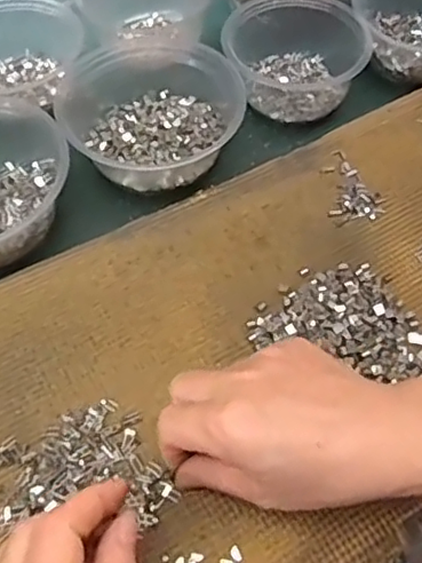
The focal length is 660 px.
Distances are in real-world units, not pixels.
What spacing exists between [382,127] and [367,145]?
0.086 ft

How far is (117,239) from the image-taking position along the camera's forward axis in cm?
46.1

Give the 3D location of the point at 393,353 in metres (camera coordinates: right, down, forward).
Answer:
(0.111, 0.042, 0.400)

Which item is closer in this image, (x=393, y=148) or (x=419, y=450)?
(x=419, y=450)

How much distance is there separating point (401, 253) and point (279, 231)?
0.283 feet

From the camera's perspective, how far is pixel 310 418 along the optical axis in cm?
30.5

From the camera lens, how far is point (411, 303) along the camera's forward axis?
424 mm

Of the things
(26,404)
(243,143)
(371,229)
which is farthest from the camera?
(243,143)

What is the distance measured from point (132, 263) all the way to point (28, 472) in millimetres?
145

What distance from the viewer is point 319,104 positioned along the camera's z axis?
51.6 cm

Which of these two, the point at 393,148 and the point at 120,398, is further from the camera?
the point at 393,148

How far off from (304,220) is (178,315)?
0.116 metres

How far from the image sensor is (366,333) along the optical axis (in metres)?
0.402

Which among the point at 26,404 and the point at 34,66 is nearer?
the point at 26,404

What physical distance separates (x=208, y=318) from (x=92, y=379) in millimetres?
80

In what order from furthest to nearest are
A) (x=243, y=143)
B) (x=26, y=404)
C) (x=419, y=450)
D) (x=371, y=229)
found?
1. (x=243, y=143)
2. (x=371, y=229)
3. (x=26, y=404)
4. (x=419, y=450)

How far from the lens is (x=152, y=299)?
43.7cm

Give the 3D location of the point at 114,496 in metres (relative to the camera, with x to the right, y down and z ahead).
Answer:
(-0.044, 0.098, 0.319)

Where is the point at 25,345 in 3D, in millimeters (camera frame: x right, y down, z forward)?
(-115, 38, 421)

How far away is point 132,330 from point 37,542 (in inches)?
6.32

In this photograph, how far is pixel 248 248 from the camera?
0.459m

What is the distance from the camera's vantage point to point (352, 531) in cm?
35.6

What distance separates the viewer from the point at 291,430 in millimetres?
304
